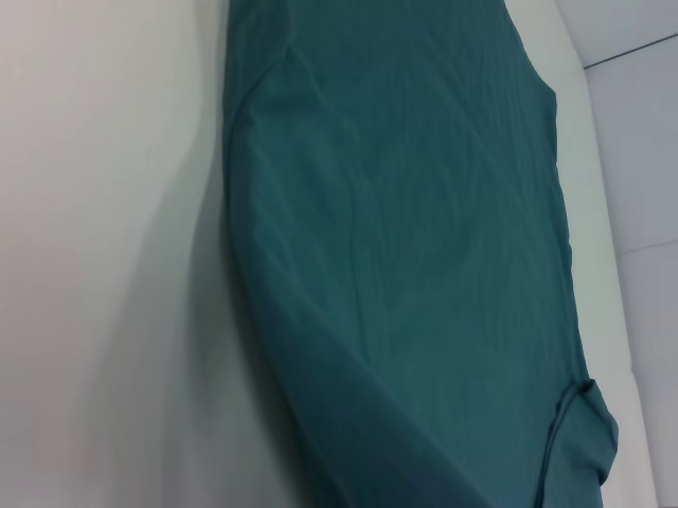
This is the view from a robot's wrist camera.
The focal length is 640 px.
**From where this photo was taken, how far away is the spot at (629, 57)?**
about 116.2 cm

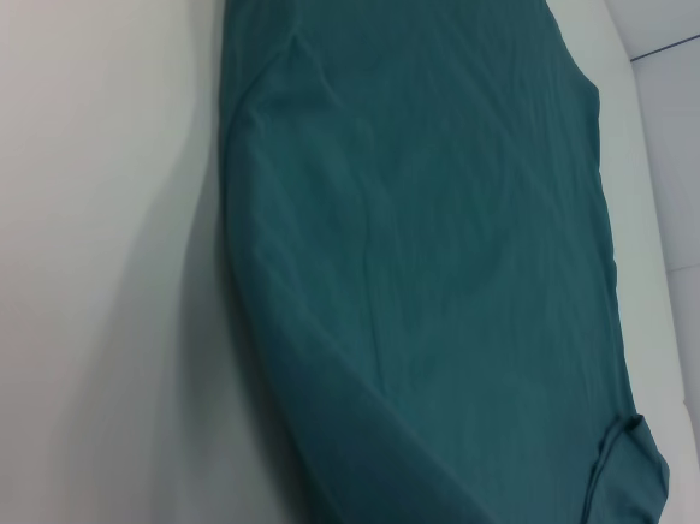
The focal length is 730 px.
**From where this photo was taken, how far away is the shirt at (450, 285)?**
about 35.9 cm

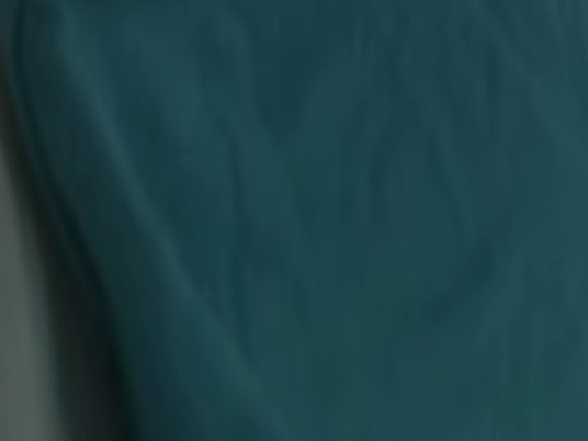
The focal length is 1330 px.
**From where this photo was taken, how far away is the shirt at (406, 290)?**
about 37.0 cm

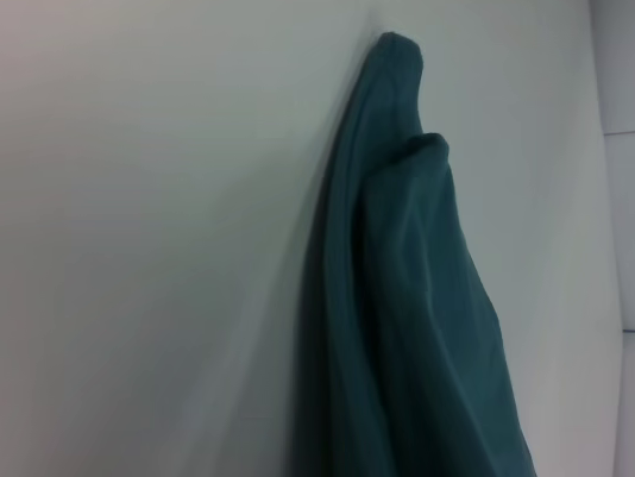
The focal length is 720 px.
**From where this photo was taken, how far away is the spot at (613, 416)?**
about 102.9 cm

